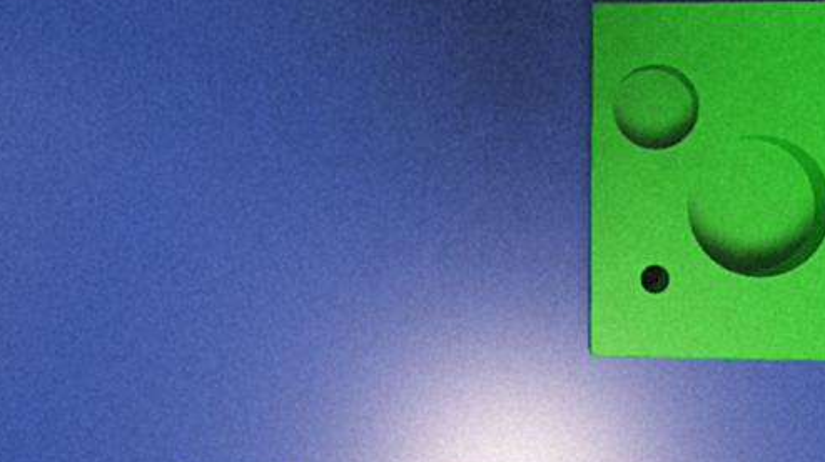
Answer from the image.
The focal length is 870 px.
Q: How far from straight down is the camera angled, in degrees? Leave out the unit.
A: 9
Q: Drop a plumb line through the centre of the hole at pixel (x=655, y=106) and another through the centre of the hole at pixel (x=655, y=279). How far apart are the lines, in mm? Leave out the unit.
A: 55
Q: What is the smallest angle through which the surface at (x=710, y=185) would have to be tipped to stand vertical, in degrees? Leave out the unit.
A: 90
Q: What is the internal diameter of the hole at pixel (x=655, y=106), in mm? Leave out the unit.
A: 27
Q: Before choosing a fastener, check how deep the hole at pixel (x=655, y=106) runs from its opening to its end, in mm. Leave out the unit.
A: 13
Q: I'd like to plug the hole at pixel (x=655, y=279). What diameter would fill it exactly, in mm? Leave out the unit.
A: 9
